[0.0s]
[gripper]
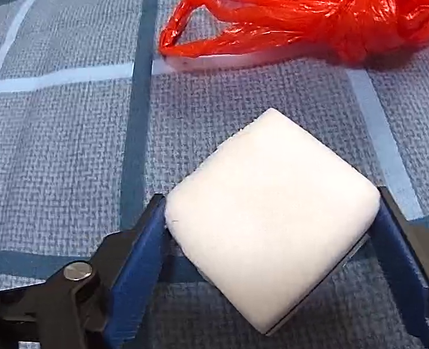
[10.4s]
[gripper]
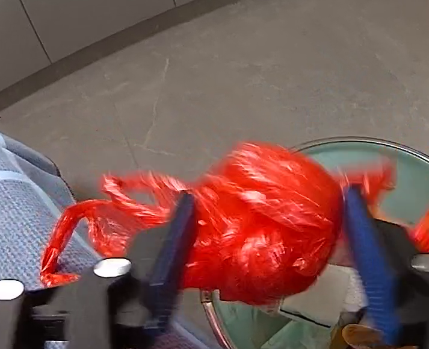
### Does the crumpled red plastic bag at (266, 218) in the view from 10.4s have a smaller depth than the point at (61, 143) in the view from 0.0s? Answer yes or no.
yes

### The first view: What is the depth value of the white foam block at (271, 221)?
10.8 centimetres

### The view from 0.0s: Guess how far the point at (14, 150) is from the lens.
16.8 centimetres

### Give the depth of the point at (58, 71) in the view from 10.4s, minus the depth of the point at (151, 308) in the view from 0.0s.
93.3 centimetres

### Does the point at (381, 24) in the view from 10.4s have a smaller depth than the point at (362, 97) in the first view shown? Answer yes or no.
no

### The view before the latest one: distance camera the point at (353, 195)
10.6 centimetres

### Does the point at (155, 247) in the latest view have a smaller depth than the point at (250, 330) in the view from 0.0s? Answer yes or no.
yes

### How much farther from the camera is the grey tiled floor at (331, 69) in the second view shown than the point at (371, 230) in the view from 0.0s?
78.7 centimetres

